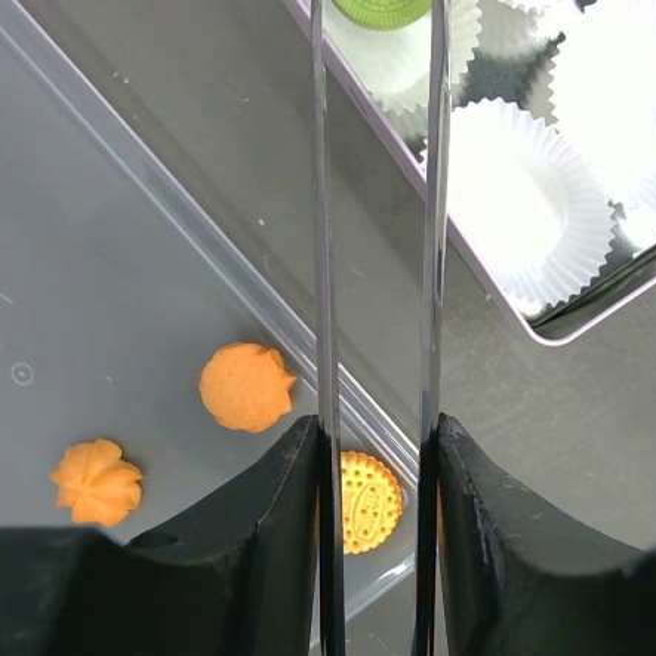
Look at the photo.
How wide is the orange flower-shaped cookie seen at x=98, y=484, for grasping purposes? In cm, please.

Probably around 4 cm.

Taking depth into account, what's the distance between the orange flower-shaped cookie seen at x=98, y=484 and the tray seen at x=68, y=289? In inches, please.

4 in or so.

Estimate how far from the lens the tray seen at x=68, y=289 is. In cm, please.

Depth: 27 cm.

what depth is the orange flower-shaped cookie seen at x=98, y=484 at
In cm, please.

Maybe 27 cm.

